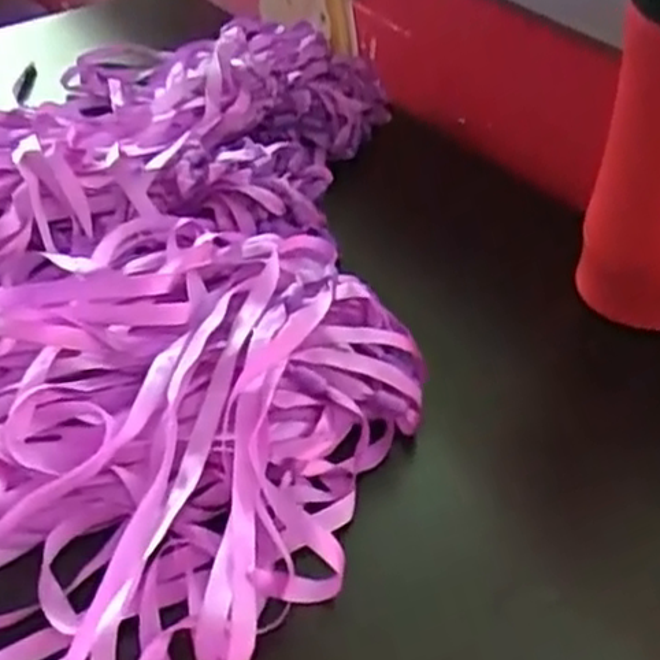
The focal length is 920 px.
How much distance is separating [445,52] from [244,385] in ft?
1.18

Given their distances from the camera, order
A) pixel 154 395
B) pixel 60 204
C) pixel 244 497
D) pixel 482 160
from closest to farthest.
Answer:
pixel 244 497 → pixel 154 395 → pixel 60 204 → pixel 482 160

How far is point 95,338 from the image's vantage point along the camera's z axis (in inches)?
17.22

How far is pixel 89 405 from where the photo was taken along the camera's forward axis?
1.350 feet

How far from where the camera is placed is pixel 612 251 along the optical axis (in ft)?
1.57

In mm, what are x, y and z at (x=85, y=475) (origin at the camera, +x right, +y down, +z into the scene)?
(-104, 62, 387)

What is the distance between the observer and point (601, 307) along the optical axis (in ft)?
1.63

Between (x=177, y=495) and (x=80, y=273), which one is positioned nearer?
(x=177, y=495)

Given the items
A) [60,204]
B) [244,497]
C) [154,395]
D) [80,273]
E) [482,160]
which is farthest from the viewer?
[482,160]

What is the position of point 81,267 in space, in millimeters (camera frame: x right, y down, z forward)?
(-133, -33, 487)

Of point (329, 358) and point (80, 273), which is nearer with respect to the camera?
point (329, 358)

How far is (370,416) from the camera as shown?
43.1cm

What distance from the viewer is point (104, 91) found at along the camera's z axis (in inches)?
26.49

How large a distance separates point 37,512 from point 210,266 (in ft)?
0.51

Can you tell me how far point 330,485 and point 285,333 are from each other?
2.80 inches

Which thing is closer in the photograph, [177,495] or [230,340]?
[177,495]

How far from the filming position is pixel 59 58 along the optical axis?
0.83m

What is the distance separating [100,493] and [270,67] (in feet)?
1.12

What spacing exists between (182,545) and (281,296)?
0.435 feet

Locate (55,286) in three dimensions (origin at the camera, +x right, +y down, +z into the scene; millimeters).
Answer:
(-140, -22, 462)

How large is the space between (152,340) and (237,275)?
58 millimetres

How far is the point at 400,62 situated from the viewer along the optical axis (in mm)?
707

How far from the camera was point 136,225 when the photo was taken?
50.2 centimetres
